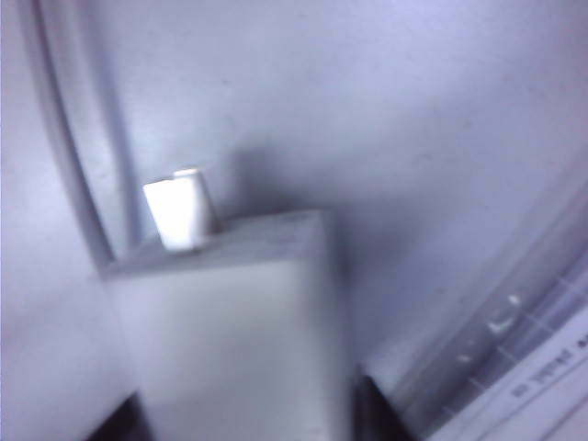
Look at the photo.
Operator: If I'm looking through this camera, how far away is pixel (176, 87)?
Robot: 9.8 centimetres or so.
